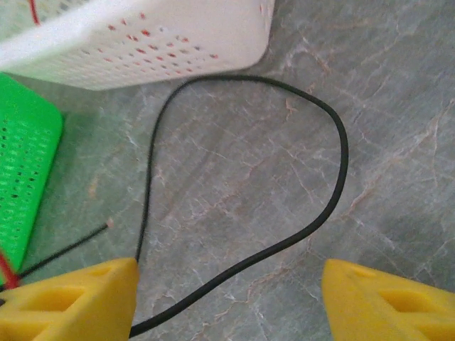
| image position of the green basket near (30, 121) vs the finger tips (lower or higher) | higher |
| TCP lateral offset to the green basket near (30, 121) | left 195 mm |
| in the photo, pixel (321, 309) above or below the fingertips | below |
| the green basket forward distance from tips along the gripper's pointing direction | 192 mm |
